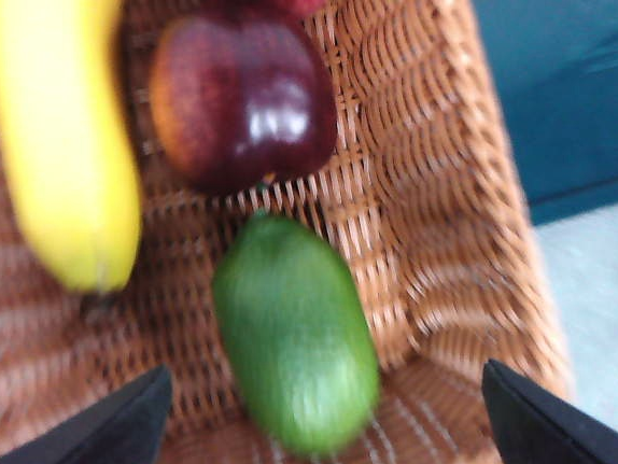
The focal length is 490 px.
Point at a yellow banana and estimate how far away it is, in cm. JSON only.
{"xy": [57, 140], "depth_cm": 16.2}
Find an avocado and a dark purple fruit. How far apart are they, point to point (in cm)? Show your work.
Avocado: pixel (296, 333), depth ~ 15.5 cm
Dark purple fruit: pixel (246, 102), depth ~ 15.5 cm
Offset in the image plane ~ 7.5 cm
Depth offset = 15.5 - 15.5 = 0.0 cm
Total distance = sqrt(offset in the image plane**2 + depth offset**2) = sqrt(7.5**2 + 0.0**2) = 7.5 cm
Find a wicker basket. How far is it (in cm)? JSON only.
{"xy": [429, 194], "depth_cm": 19.1}
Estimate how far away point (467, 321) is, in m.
0.188
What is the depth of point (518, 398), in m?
0.101
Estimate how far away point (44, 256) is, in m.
0.165
